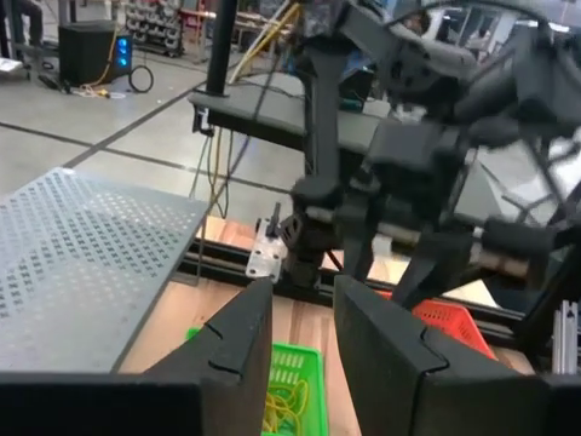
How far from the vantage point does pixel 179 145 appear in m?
3.128

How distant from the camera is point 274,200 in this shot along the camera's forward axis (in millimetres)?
2691

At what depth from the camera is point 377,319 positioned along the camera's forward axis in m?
0.080

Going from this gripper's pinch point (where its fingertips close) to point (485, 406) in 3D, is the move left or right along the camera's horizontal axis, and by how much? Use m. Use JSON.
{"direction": "right", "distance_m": 0.018}

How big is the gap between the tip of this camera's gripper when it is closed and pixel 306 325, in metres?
0.461

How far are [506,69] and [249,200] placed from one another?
2387mm

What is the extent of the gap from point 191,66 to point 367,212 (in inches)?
228.31

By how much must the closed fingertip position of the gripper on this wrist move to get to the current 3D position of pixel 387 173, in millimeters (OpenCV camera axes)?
(65, -52, 173)

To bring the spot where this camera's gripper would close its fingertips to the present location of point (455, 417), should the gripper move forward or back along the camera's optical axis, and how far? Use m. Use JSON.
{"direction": "back", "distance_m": 0.058}

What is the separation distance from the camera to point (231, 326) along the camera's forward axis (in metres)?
0.073

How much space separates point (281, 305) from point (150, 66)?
5.265 metres

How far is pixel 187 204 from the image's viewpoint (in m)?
0.502

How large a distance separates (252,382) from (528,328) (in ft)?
2.129

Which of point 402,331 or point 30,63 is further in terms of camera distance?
point 30,63

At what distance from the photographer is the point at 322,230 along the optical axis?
0.538m

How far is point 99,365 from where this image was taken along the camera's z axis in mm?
273

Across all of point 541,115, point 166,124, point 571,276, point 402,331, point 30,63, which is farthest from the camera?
point 30,63

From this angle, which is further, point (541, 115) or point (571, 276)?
point (571, 276)

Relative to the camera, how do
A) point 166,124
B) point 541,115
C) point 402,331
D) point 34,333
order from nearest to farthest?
point 402,331 < point 541,115 < point 34,333 < point 166,124

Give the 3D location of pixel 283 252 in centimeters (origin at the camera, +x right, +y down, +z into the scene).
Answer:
(-1.2, 5.7, 65.0)

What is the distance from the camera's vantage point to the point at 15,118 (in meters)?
2.945

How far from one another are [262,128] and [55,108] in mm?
3164

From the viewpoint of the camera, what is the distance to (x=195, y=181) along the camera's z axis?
264.5 centimetres

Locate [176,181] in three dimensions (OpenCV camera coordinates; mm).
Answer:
(-775, -249, 2617)

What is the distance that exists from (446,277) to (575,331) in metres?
0.410

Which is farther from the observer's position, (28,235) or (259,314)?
(28,235)

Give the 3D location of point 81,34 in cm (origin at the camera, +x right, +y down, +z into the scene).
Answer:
(-192.4, -169.0, 350.1)
